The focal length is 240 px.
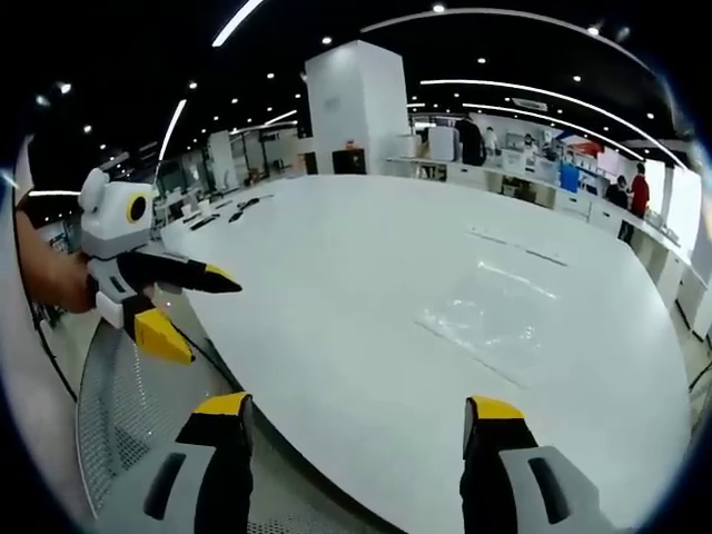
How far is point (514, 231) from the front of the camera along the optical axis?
0.540 metres

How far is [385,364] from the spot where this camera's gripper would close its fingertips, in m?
0.141

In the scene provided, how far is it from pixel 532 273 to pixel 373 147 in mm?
3105

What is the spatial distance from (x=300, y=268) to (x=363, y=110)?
10.492 feet

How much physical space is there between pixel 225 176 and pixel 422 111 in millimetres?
5377

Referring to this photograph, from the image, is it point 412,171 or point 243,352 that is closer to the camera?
point 243,352

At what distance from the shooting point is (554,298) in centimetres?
30.8

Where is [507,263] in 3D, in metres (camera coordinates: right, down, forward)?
(0.314, -0.047, 0.414)

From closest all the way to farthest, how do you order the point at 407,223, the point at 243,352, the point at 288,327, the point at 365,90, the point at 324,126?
the point at 243,352, the point at 288,327, the point at 407,223, the point at 365,90, the point at 324,126

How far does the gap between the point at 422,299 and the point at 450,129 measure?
106.53 inches

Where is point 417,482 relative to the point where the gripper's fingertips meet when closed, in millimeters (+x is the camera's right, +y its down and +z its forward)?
(42, 116, 19)

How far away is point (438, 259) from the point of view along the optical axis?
0.443m

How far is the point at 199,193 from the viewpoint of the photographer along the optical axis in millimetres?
4598

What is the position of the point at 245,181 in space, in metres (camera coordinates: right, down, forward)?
(-2.926, -2.747, 5.315)

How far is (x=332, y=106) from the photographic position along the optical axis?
2795 mm

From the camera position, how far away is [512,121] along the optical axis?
3700 mm

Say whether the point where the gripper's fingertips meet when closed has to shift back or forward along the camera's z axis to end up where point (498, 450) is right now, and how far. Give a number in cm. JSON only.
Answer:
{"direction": "back", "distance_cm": 7.5}

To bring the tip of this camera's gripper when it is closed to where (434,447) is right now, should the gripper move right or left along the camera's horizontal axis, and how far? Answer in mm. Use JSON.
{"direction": "right", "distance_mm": 62}

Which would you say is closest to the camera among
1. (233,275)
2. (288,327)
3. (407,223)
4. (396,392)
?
(396,392)

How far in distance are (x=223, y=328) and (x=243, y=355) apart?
79mm

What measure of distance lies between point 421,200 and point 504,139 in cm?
559.8

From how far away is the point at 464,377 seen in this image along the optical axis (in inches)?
9.10

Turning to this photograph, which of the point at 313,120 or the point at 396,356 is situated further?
the point at 313,120

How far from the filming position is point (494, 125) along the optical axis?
395.4cm

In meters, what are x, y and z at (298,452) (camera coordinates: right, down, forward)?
(-0.055, 0.160, 0.181)

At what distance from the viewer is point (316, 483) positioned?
156 millimetres

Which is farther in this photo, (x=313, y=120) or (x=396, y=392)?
(x=313, y=120)
